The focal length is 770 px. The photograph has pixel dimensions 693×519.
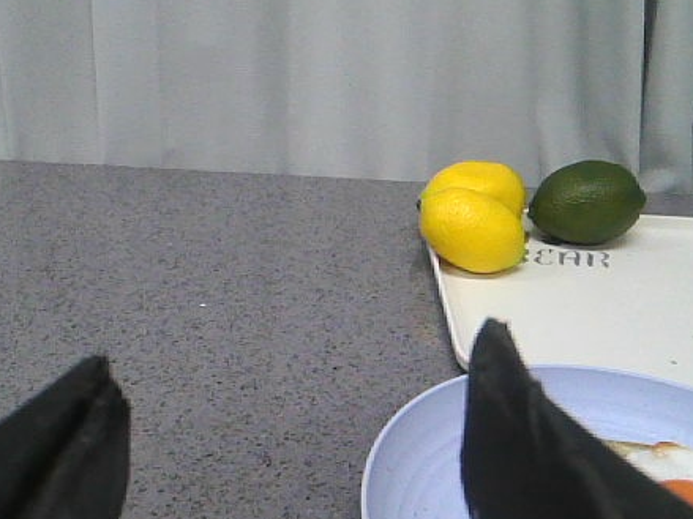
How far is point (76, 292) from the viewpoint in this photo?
51.7cm

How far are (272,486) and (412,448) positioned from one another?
0.067 meters

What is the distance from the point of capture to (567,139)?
0.756 metres

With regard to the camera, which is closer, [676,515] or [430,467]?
[676,515]

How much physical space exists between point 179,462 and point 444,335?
0.196 meters

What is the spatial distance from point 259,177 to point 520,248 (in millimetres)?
294

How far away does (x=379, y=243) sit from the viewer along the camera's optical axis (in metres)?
0.623

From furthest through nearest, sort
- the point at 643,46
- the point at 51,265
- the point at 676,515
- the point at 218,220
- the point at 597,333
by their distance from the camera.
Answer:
the point at 643,46 > the point at 218,220 > the point at 51,265 > the point at 597,333 > the point at 676,515

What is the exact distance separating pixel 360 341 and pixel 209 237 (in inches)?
7.44

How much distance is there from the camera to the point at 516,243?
55.8cm

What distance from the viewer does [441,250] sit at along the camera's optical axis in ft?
1.840

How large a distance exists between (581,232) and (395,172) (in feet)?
0.704

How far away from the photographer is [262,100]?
730 mm

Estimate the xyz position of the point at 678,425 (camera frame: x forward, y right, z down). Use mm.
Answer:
(395, 164, 82)

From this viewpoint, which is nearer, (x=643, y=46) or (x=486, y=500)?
(x=486, y=500)

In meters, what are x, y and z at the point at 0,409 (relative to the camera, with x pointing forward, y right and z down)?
(0.398, -0.179, 0.078)

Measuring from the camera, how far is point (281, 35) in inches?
27.70

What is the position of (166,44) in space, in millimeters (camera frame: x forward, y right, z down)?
(701, -165, -197)

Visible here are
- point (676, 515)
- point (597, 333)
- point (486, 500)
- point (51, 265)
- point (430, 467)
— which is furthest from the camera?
point (51, 265)

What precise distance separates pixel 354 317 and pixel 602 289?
18.5cm

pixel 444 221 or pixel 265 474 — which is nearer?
pixel 265 474

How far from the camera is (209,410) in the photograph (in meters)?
0.408

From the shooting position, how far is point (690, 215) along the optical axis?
728mm
